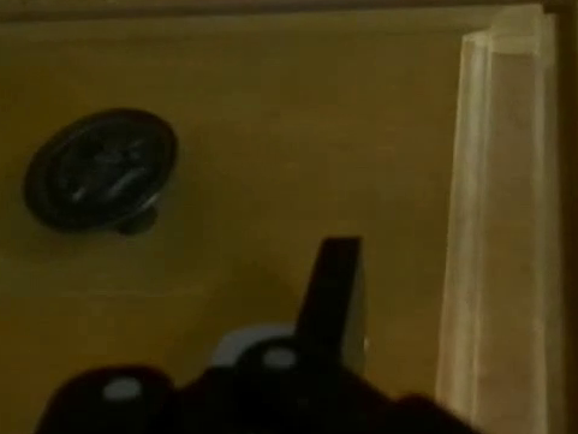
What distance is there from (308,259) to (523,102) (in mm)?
62

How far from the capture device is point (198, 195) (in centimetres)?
19.8

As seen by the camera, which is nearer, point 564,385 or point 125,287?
point 564,385

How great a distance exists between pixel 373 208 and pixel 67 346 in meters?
0.065

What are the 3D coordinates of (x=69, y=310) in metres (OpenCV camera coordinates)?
(-0.043, 0.018, 0.187)

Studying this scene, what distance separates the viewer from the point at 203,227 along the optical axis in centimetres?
19.2

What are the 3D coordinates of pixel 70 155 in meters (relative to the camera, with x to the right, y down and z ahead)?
(-0.044, -0.013, 0.192)

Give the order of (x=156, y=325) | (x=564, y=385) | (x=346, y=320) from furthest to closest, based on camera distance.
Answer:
1. (x=156, y=325)
2. (x=564, y=385)
3. (x=346, y=320)

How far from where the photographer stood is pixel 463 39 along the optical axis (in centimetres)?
21.1

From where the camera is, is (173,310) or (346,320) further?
(173,310)

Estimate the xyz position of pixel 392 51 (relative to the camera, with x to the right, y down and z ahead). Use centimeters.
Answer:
(2.5, -4.1, 21.4)

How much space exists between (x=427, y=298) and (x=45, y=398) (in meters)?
0.073

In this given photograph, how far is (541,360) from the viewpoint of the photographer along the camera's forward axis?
15.9cm

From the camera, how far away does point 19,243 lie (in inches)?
7.93

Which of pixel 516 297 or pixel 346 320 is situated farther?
pixel 516 297

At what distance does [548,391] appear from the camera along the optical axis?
15.5 centimetres

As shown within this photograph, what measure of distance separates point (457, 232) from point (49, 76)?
0.384 feet

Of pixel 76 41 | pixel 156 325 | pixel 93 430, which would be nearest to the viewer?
pixel 93 430

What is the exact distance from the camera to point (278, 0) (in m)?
0.232

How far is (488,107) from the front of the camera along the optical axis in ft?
0.646

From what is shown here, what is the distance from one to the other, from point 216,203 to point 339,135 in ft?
0.102

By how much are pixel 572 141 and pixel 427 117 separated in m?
0.033

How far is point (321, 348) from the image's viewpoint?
4.97 inches
